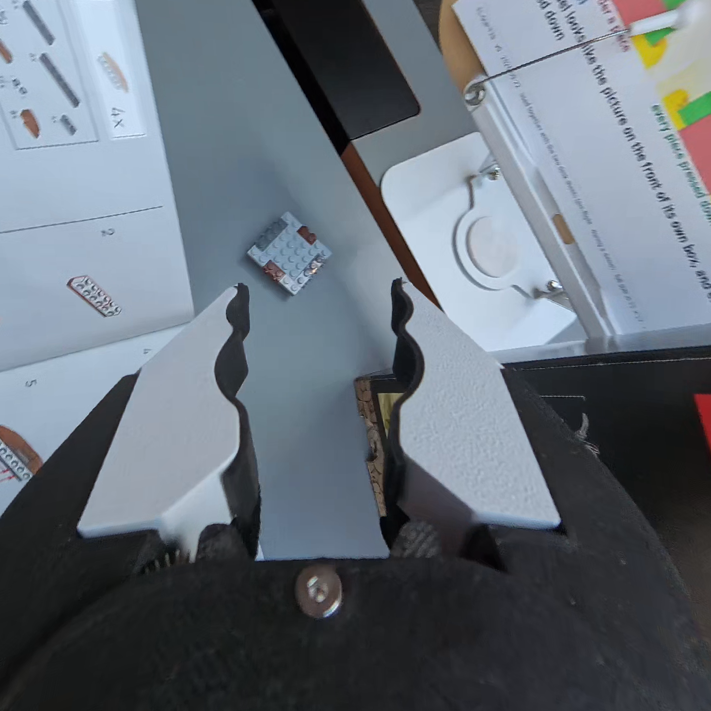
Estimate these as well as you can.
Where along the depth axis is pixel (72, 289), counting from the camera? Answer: Looks like 205 mm.
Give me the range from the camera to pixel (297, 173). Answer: About 319 mm from the camera.
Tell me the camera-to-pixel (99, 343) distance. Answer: That's 248 mm.
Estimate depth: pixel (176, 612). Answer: Pixel (176, 612) sits about 50 mm away.
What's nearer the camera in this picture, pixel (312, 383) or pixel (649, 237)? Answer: It looks like pixel (649, 237) is nearer.
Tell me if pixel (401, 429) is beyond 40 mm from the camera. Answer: yes
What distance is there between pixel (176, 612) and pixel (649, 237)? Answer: Around 266 mm, point to point.
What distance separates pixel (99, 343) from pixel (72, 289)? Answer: I'd say 53 mm.
